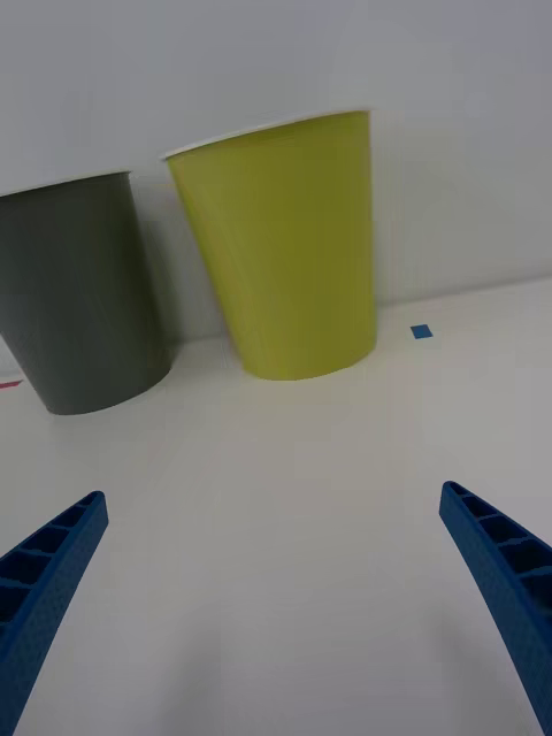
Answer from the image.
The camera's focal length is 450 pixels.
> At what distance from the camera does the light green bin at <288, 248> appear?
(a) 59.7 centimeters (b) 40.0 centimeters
b
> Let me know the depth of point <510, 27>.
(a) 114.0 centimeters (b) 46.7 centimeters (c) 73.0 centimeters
b
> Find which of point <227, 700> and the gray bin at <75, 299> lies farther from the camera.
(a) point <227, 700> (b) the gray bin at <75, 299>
b
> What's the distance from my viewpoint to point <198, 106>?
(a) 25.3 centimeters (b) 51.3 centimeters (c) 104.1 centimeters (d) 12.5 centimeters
b
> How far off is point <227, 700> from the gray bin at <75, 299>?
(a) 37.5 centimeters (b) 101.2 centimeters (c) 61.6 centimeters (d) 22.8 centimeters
a
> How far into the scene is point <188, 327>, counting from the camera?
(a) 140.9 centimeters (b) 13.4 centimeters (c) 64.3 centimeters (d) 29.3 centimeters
c
